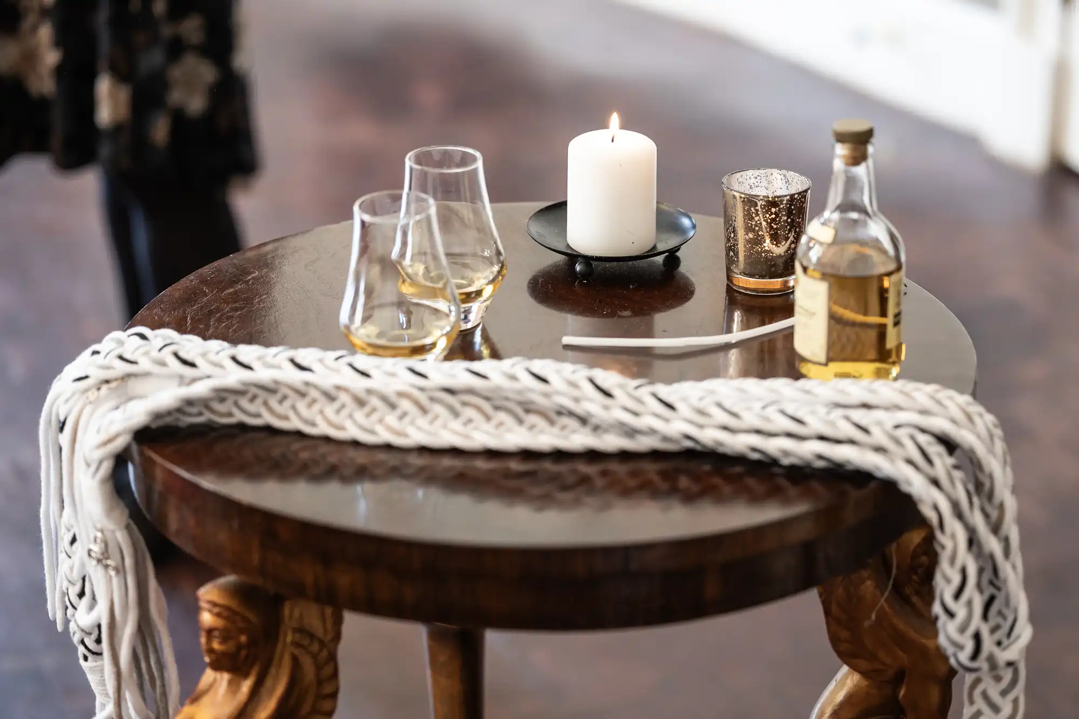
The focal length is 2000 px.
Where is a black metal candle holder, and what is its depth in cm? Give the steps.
Pixel: (584, 269)
Opposite edges: (530, 234), (691, 237)
Span in pixels = sqrt((691 - 530)**2 + (237 - 234)**2) = 161 px
True span ~ 11.5 cm
Depth = focal length * true span / span in pixels = 2000 * 11.5 / 161 = 142.9 cm
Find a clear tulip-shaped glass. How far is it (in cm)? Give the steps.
Pixel: (458, 224)
Opposite edges: (441, 146), (482, 316)
Span in pixels = sqrt((482 - 441)**2 + (316 - 146)**2) = 175 px
True span ~ 11.6 cm
Depth = focal length * true span / span in pixels = 2000 * 11.6 / 175 = 132.6 cm
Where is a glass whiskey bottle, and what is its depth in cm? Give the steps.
Pixel: (850, 273)
Opposite edges: (846, 375), (852, 120)
Span in pixels = sqrt((852 - 846)**2 + (375 - 120)**2) = 255 px
True span ~ 15.4 cm
Depth = focal length * true span / span in pixels = 2000 * 15.4 / 255 = 120.8 cm
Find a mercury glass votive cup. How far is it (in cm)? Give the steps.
Pixel: (763, 228)
Opposite edges: (757, 294), (768, 169)
Span in pixels = sqrt((768 - 757)**2 + (294 - 169)**2) = 125 px
True span ~ 8.4 cm
Depth = focal length * true span / span in pixels = 2000 * 8.4 / 125 = 134.4 cm
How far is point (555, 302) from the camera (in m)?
1.347
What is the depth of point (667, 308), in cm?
133.4
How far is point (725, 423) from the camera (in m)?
1.141
